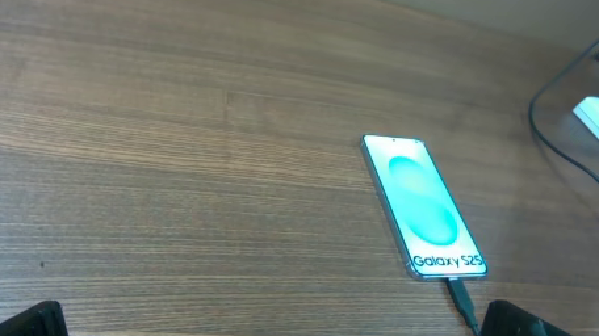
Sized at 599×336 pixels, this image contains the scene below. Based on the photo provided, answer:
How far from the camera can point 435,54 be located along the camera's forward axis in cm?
58.9

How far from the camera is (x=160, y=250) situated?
0.860ft

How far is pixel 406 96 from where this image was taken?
48.9cm

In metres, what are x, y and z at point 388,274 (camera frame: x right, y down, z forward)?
(0.064, 0.078, 0.312)

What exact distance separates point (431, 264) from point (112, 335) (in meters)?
0.224

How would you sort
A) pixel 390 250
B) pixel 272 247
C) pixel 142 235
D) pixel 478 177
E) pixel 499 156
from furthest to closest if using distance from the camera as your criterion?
pixel 499 156, pixel 478 177, pixel 390 250, pixel 272 247, pixel 142 235

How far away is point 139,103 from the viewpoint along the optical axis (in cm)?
34.0

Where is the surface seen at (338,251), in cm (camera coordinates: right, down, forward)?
(2.8, 6.1, 31.0)

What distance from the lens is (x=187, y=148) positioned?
1.063 ft

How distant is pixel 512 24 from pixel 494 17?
0.140ft

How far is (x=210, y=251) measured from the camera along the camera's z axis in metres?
0.274

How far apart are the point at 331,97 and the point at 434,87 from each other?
16.0cm

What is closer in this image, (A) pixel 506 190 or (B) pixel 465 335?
(B) pixel 465 335

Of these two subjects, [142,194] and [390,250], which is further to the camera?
[390,250]

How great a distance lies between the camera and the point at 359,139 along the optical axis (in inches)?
15.95

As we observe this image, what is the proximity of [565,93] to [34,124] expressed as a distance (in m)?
0.689

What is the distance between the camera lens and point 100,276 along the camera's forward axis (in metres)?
0.238

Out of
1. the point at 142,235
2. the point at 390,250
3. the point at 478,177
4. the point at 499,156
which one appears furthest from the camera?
the point at 499,156

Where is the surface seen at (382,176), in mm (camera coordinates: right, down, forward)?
(71, 7, 370)

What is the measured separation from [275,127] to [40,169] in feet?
0.611

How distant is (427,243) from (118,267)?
0.738ft

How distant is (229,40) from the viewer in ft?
1.452

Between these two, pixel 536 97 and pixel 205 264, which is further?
pixel 536 97
